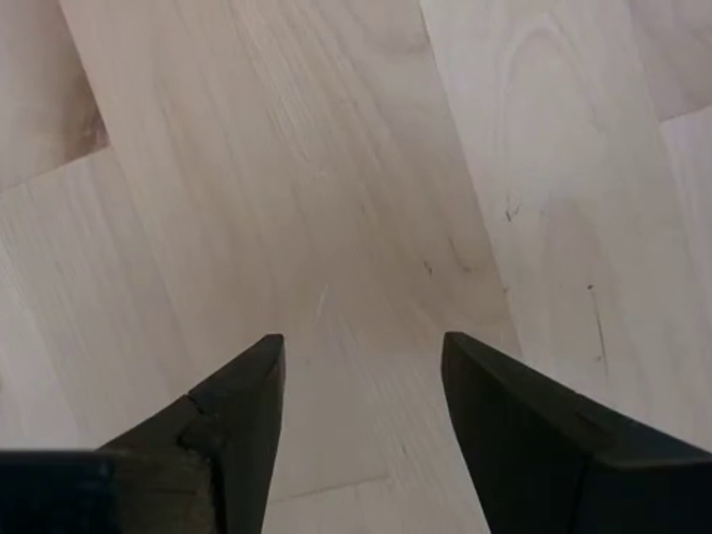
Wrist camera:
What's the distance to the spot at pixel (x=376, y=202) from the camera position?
13.2 cm.

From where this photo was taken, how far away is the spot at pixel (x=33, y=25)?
12.9 cm.

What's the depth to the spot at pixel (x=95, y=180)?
13.5 cm.

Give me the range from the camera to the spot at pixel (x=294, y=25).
12.6 cm.

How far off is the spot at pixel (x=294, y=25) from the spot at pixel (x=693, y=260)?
12.0 cm.

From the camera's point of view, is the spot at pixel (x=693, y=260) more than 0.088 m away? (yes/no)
Yes.

